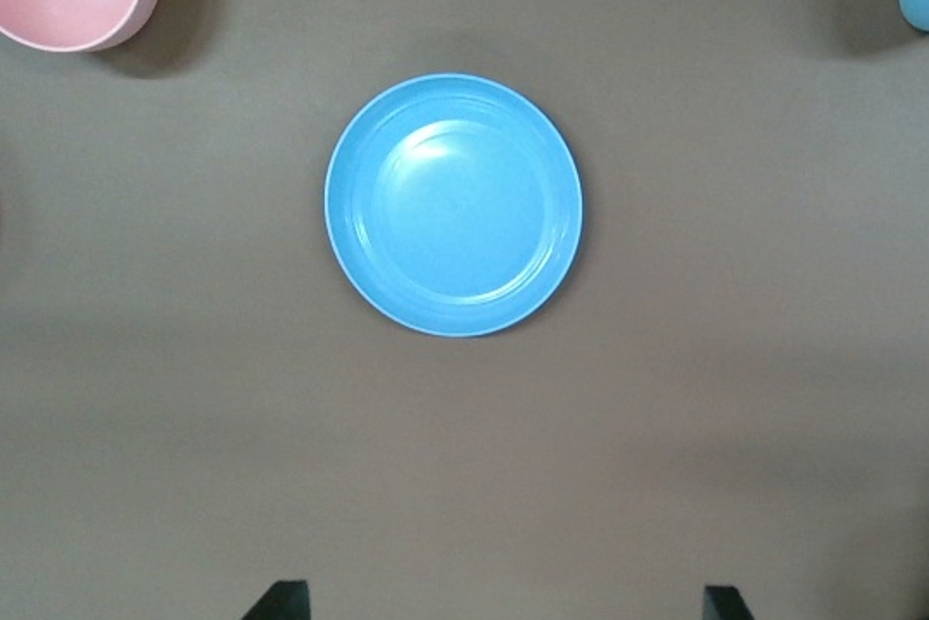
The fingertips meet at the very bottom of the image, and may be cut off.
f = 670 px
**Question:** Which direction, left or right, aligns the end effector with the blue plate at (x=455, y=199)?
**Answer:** left

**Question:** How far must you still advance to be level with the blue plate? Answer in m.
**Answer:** 0.384 m

